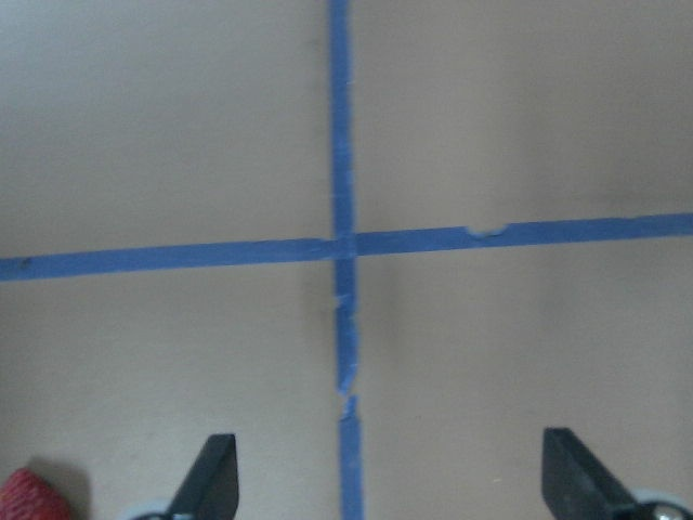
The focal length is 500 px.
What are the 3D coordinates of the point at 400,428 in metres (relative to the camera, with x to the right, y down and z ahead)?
(0.022, 0.071, 0.214)

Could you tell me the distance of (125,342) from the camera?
0.216 metres

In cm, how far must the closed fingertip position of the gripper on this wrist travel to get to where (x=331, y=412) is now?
5.7

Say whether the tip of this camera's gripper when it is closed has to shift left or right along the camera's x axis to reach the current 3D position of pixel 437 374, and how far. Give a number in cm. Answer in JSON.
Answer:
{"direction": "right", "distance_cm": 2.6}

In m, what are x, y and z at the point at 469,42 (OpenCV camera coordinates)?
(0.054, -0.098, 0.224)

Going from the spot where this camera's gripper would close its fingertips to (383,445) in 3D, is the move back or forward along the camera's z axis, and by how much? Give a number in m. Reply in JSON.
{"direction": "forward", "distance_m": 0.053}

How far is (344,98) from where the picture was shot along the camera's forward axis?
0.731 ft

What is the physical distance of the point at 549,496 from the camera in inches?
5.53

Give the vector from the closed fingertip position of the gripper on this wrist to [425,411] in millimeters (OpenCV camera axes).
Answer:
(21, 6, 54)

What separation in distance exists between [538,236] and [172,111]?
0.558ft

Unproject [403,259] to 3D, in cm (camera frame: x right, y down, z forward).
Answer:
(2.4, -0.1, 21.8)

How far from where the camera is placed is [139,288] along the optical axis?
0.217 m

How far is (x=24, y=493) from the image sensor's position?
0.197m

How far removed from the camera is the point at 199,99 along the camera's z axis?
8.76 inches

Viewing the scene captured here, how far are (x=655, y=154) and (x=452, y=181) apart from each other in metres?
0.091

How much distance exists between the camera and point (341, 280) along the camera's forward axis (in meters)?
0.217

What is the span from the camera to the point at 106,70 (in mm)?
223

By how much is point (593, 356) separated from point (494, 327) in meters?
0.045

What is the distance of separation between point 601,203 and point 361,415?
0.457 feet

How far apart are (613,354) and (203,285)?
0.179 meters

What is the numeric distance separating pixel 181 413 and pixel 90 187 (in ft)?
0.347

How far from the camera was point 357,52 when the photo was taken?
224 millimetres
